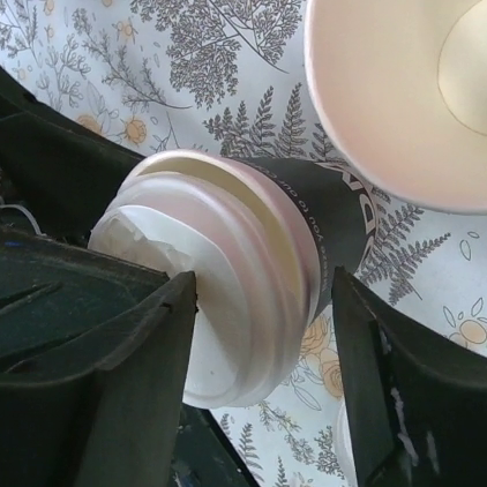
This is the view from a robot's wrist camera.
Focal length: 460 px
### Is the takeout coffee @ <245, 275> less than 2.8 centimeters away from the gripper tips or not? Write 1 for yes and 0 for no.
1

